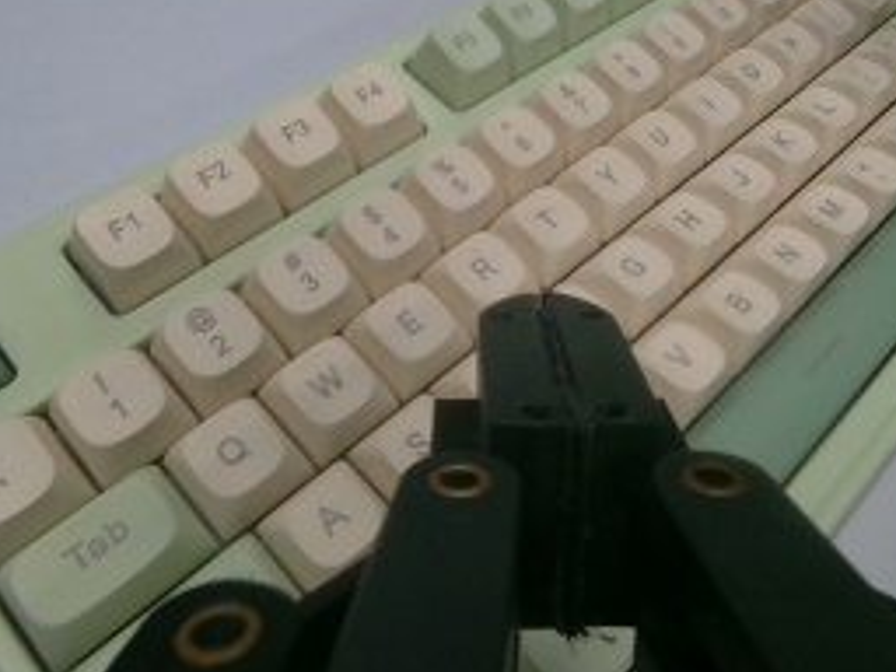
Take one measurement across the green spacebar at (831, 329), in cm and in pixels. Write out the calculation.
Real span ≈ 1.8 cm
Endpoints: (806, 305), (874, 370)
Span in pixels = √((874 - 806)² + (370 - 305)²) = 94 px
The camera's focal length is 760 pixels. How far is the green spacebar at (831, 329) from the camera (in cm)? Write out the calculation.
Depth = focal length × real span / span in pixels = 760 × 1.8 / 94 = 14.6 cm
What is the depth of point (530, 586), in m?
0.08
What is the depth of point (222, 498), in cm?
11.8
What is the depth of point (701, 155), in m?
0.18
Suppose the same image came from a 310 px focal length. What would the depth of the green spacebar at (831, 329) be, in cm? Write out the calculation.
Depth = focal length × real span / span in pixels = 310 × 1.8 / 94 = 5.9 cm
